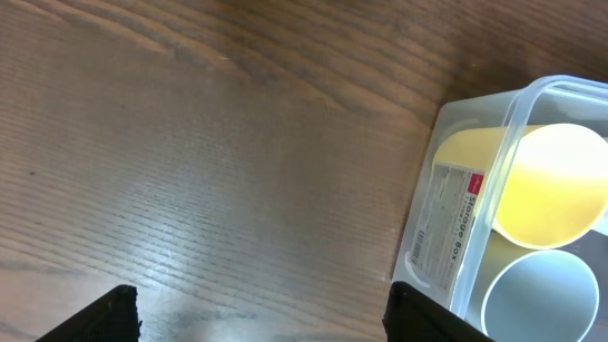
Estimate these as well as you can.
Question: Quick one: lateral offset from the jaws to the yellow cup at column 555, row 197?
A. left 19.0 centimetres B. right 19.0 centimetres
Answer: B

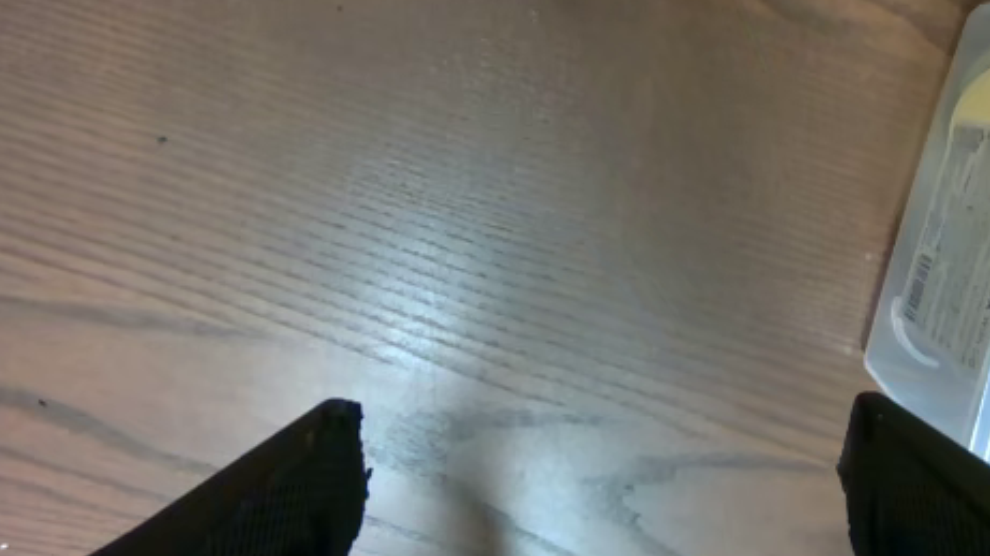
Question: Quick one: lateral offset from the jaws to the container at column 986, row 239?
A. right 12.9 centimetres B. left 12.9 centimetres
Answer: A

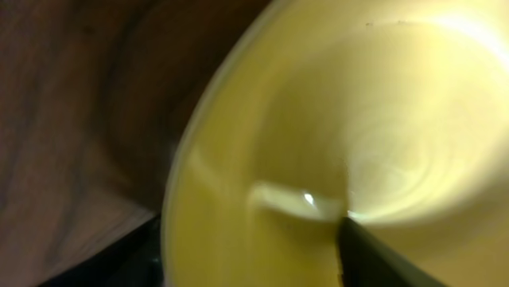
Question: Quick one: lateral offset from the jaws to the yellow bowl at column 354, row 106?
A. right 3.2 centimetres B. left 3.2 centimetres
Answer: A

